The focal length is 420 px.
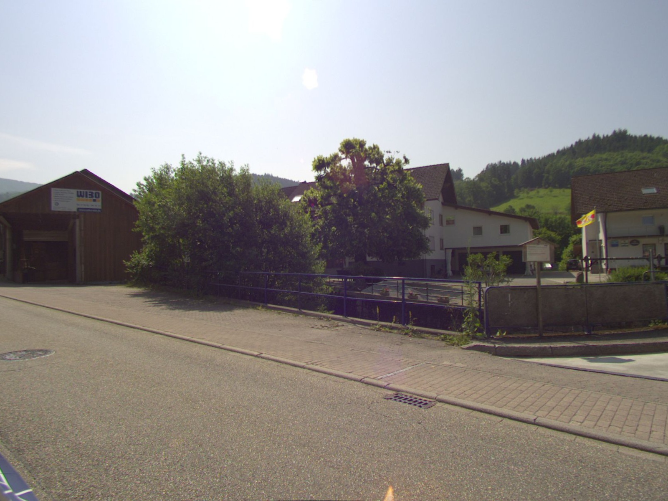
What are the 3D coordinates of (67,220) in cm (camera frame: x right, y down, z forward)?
(-2027, -220, 3095)

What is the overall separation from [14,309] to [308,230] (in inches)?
411

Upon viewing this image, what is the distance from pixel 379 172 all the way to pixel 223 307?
78.0 ft

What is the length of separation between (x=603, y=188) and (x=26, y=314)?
5339 centimetres

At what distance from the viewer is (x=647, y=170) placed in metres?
47.8

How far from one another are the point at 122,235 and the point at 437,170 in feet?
107

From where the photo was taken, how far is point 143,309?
13.3 metres

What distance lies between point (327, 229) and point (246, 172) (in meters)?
15.1

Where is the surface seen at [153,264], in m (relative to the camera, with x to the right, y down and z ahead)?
(-10.64, 0.78, 24.19)

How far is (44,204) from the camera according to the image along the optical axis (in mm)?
27574

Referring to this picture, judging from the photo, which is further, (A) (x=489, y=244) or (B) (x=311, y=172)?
(A) (x=489, y=244)

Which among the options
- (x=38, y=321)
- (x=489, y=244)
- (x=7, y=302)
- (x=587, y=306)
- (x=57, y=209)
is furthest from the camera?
(x=489, y=244)

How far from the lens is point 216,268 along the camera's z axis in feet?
54.7

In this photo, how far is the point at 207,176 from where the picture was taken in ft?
57.6

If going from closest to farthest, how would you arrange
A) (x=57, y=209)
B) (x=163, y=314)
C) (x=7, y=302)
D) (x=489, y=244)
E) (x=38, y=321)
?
1. (x=38, y=321)
2. (x=163, y=314)
3. (x=7, y=302)
4. (x=57, y=209)
5. (x=489, y=244)

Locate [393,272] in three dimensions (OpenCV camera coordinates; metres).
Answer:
(6.31, 2.19, 44.21)

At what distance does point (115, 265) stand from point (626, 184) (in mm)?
51219

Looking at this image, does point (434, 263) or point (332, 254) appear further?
point (434, 263)

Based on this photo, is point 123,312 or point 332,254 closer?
point 123,312

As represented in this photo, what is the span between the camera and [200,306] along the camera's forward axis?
14351 mm

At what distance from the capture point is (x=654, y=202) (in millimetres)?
42566

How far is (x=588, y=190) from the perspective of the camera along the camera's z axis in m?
47.9

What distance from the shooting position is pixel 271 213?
1692 centimetres
